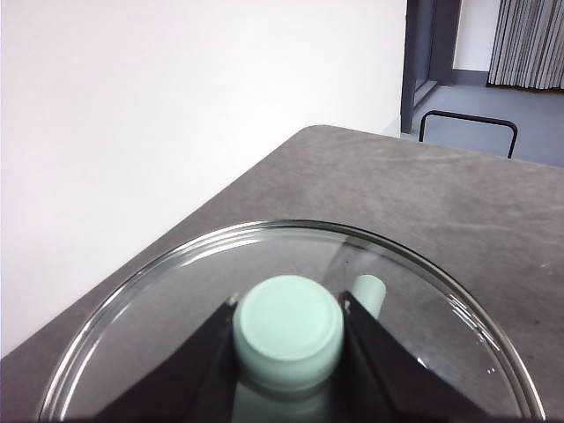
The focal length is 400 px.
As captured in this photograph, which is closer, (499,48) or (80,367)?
(80,367)

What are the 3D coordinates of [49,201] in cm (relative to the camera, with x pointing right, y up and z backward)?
(-29.2, 1.3, -49.3)

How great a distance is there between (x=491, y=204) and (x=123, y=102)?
0.57 m

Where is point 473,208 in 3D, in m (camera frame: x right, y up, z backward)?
(0.297, 0.006, -0.645)

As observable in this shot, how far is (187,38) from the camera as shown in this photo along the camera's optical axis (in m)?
0.60

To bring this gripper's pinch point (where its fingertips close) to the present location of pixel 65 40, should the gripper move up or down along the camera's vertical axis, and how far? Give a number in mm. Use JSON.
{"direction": "up", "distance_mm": 225}

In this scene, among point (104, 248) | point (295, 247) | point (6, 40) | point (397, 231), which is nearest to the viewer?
point (295, 247)

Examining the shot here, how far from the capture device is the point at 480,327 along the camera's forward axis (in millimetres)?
154

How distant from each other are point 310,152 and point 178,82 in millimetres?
323

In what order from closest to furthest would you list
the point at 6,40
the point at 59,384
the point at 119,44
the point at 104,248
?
the point at 59,384 < the point at 6,40 < the point at 119,44 < the point at 104,248

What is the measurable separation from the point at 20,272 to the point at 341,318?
0.51 metres

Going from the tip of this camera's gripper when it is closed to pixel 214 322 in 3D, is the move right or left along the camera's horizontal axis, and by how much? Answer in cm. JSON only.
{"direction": "left", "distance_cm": 2.0}

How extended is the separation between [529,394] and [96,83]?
0.54 m

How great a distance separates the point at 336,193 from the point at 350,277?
1.764 ft

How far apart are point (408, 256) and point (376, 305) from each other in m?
0.03

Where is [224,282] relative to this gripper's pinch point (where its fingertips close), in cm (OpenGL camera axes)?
(-3.1, -0.3, -6.3)

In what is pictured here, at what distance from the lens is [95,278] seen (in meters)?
0.58

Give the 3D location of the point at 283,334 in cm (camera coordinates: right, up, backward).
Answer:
(-0.1, -3.1, -10.1)

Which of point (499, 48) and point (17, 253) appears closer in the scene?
point (17, 253)

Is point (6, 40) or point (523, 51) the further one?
point (523, 51)

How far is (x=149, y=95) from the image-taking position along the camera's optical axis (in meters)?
0.57

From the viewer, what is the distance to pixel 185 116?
634 mm

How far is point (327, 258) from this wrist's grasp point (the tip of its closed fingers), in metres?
0.07

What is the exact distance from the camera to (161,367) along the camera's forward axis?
0.269ft

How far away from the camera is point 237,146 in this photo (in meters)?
0.76

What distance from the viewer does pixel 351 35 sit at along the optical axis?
1011mm

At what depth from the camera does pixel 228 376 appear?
0.340 ft
